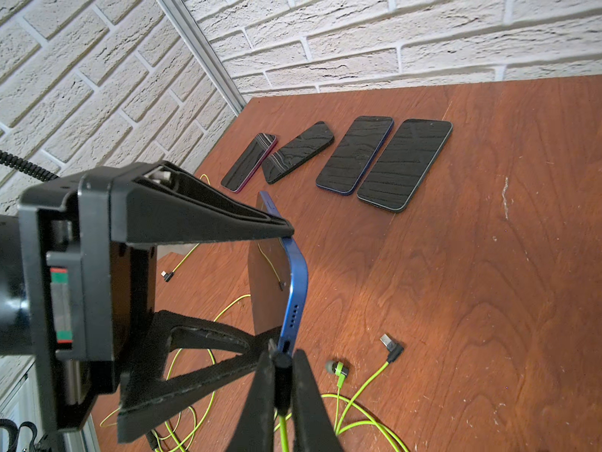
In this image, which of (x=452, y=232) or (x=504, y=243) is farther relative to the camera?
(x=452, y=232)

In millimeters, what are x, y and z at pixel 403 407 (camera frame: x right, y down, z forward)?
(90, 150, 234)

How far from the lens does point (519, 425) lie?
202 millimetres

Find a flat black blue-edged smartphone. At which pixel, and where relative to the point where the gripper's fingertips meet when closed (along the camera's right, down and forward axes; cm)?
(298, 281), offset (0.4, -2.6, 1.8)

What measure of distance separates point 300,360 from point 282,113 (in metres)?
0.57

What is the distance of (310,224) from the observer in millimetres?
383

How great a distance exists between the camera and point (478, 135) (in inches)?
13.39

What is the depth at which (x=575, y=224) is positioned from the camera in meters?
0.25

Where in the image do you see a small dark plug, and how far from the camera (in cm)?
(283, 362), 8.4 cm

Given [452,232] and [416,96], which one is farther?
[416,96]

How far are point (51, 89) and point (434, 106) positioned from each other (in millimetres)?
675

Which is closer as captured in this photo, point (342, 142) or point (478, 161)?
point (478, 161)

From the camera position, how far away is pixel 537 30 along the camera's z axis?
318mm

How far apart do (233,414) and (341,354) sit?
142 mm

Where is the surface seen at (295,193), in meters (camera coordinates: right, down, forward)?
(-0.011, -0.053, 0.431)

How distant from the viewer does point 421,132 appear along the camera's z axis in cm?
37.6

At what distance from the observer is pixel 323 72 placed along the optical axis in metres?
0.52

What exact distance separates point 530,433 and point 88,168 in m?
0.74

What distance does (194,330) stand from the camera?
0.512 ft
